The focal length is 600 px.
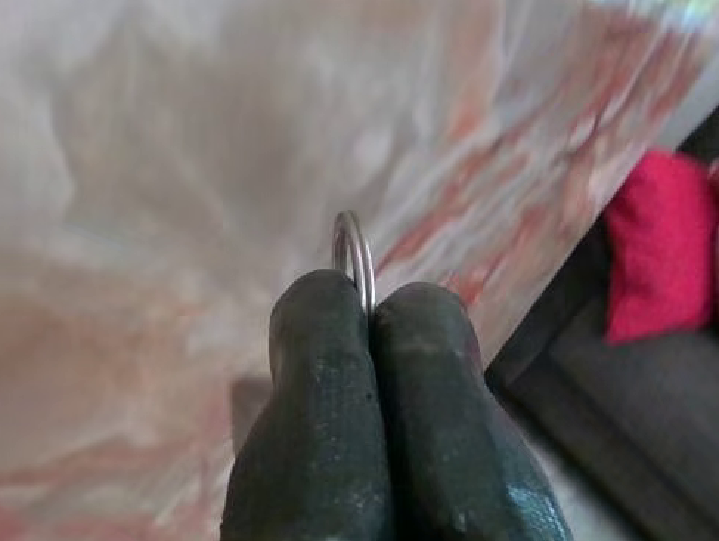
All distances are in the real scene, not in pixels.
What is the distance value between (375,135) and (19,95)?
0.146m

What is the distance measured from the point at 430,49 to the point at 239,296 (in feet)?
0.426

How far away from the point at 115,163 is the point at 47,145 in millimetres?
21

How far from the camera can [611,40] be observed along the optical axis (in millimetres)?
364

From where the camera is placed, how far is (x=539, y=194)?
448 mm

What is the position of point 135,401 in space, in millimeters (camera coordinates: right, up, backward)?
(-99, -58, -256)

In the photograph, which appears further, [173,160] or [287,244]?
[287,244]

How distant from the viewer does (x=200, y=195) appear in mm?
205

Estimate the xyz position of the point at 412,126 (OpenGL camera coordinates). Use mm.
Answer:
(23, 64, -273)

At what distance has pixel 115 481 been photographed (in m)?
0.287

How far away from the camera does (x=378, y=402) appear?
6.8cm

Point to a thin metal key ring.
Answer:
[355,244]

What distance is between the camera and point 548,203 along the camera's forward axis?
0.474 meters

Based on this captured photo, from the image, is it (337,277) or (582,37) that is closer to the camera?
(337,277)

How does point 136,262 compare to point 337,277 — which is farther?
point 136,262

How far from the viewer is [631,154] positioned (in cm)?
53.6

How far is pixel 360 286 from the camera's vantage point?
102mm

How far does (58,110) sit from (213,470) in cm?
26.6
